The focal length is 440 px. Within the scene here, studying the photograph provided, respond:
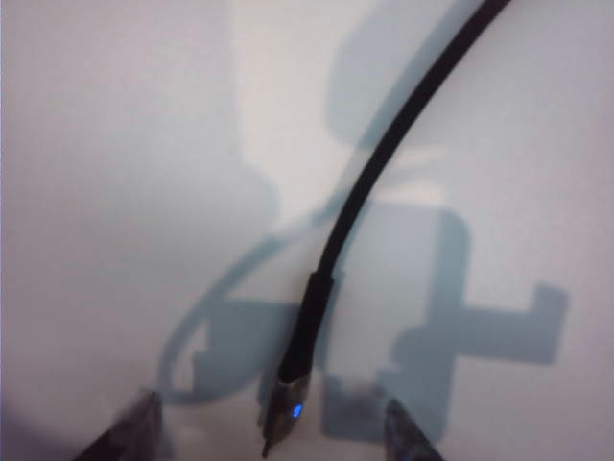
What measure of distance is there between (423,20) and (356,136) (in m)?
0.025

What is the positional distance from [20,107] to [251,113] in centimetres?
5.2

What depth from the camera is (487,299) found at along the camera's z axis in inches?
3.94

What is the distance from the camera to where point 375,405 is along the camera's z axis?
4.42 inches

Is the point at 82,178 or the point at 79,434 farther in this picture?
the point at 79,434

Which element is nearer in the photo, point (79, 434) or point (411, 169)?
point (411, 169)

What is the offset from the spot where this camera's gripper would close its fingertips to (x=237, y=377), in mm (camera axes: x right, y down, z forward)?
(-11, 2, 19)

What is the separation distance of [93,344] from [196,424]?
35 millimetres

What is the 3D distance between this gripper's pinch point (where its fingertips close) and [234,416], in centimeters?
2.9

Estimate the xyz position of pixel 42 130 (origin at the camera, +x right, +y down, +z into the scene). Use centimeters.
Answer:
(-6.0, -2.2, 9.8)

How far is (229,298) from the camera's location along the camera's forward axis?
0.352 feet

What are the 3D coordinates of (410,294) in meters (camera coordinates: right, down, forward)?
(0.023, 0.015, 0.101)

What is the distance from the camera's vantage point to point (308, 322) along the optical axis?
97 mm

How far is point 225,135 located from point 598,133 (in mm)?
76

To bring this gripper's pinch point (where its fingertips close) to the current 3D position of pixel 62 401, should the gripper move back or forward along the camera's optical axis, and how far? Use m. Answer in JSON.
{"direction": "forward", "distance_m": 0.026}

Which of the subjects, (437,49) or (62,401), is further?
(62,401)

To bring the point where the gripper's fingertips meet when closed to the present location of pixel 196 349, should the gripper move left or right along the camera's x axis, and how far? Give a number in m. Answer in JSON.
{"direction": "left", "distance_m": 0.021}

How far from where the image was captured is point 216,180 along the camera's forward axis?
98 millimetres

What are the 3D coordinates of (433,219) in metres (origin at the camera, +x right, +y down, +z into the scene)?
(0.026, -0.002, 0.096)

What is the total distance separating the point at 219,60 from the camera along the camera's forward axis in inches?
3.55

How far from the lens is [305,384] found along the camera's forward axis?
0.338ft

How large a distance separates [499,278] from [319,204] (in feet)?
0.143

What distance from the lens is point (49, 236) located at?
0.106 m

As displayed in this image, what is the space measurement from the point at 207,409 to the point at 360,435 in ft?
0.136

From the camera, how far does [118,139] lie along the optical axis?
0.097m
